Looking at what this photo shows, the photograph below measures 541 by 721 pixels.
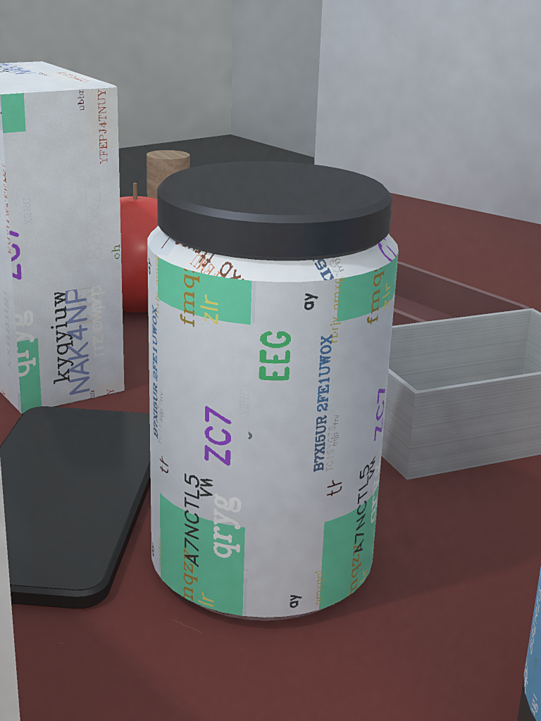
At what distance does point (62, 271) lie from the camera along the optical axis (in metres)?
0.521

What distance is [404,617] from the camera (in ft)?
1.287

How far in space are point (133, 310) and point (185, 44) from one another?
376.4 cm

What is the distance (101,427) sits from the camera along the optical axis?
50.9 cm

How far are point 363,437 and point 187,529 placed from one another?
0.071m

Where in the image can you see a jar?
(268, 383)

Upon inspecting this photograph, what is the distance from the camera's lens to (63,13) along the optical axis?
3.833 m

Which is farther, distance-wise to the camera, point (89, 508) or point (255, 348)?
point (89, 508)

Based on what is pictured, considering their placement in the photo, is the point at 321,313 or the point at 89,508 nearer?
the point at 321,313

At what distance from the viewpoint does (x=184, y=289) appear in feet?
1.122

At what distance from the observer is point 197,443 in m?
0.360

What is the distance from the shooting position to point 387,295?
357mm

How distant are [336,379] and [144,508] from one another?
0.474 ft

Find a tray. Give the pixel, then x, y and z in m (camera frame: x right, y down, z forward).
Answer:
[465,409], at (0.090, 0.023, 0.486)

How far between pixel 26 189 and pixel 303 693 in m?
0.271

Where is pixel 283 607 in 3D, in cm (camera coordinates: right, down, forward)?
(0.5, 8.9, 37.9)

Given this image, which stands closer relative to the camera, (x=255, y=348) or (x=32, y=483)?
(x=255, y=348)

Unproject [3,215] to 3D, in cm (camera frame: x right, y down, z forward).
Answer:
(-12.7, -6.9, 50.2)

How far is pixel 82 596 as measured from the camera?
387 mm
